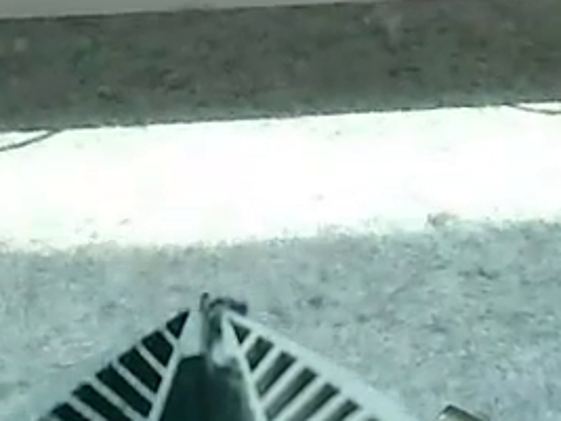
Query: How far is pixel (511,293) from me, looking through this camera? Roughly is fine. Answer in a sentence.
Result: Pixel (511,293) sits about 32cm away.
Query: the depth at pixel (480,142)? Roughly is fine. Tell me briefly.
Result: 39cm, roughly.
Query: Depth of pixel (478,219) from the viewer? Roughly is fine. Tell me briefly.
Result: 35cm.
Query: What's the depth of pixel (293,150) in this frame? Roughly is fine. Tell me briefly.
Result: About 38cm from the camera.
Query: Which is closer to where the photo was taken from, pixel (253,9) or pixel (414,108)? Answer in a sentence.
Result: The nearer one is pixel (414,108).
Query: Now find how far pixel (511,293) is from pixel (293,150). Roughly is fine. Tell me briefly.
Result: Estimated: 11cm.
Query: What's the distance from my viewpoint to pixel (141,89)? Roughly is fine. Tell me briefly.
Result: Somewhere near 41cm.
Query: What is the distance between pixel (253,9) and pixel (480,142), measured point to point? Roughly is fine. Tell me briefly.
Result: approx 15cm
